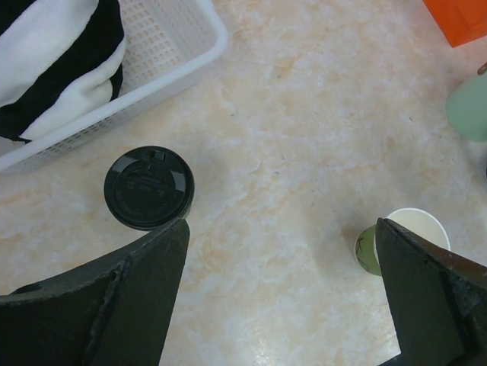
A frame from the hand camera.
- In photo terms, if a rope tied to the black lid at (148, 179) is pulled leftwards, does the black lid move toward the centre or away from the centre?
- away from the centre
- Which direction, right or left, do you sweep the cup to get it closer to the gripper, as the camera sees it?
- left
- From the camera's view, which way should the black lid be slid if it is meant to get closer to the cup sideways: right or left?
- right
